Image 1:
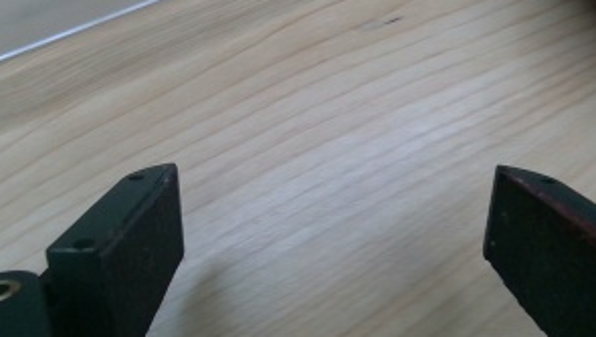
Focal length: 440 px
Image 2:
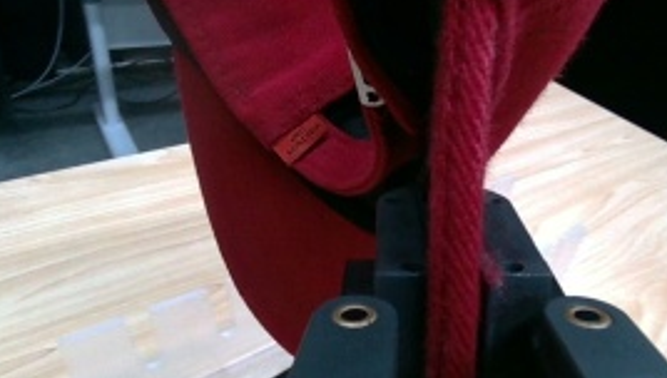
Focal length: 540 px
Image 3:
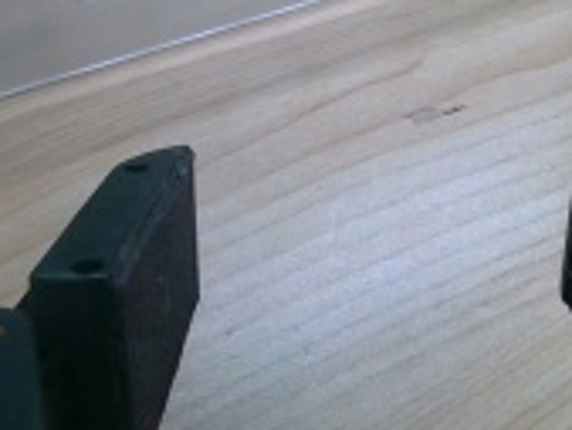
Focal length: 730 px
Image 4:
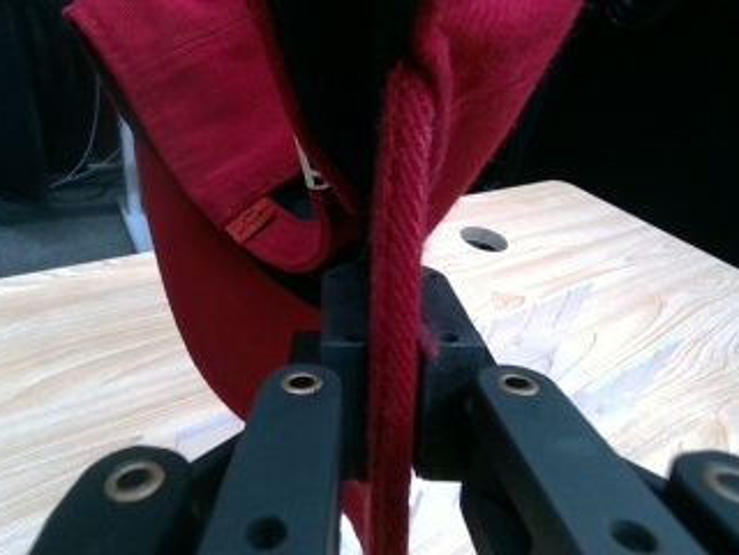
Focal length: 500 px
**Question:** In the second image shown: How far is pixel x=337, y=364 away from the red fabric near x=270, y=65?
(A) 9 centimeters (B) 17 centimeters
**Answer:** A

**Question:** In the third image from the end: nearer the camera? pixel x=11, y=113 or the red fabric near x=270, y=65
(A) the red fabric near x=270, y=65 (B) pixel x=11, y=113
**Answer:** A

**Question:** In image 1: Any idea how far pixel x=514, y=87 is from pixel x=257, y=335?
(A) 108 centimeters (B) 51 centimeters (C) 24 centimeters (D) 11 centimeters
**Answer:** D

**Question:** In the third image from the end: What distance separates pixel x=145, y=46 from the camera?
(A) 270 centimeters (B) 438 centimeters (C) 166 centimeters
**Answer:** C

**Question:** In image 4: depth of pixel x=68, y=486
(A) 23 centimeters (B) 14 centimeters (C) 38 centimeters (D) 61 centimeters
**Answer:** A

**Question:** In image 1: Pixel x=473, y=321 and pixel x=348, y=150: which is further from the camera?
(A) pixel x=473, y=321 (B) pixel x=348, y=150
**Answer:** B

